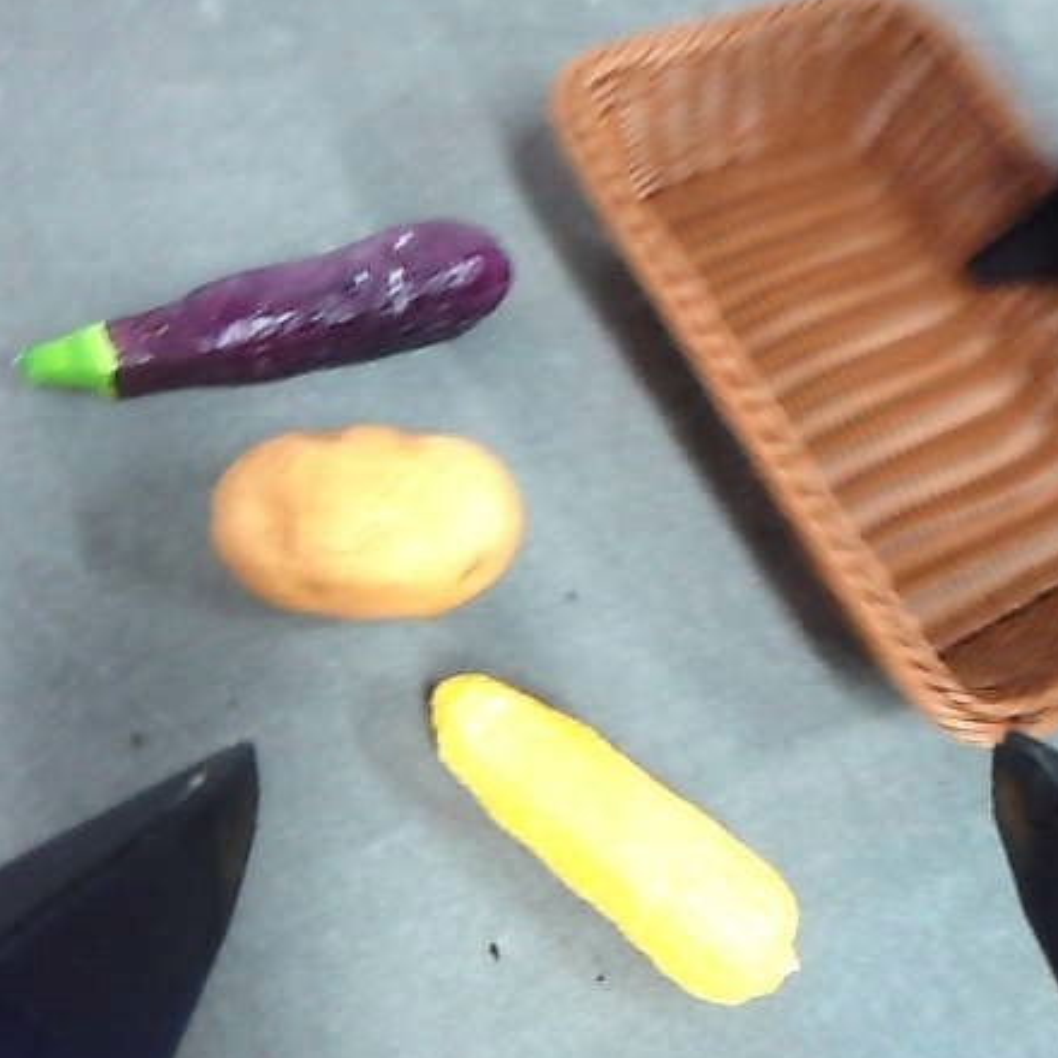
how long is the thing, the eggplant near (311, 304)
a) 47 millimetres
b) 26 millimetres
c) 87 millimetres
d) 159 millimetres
d

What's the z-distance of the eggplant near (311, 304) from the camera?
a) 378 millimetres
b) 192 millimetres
a

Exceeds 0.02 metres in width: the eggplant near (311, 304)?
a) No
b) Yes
b

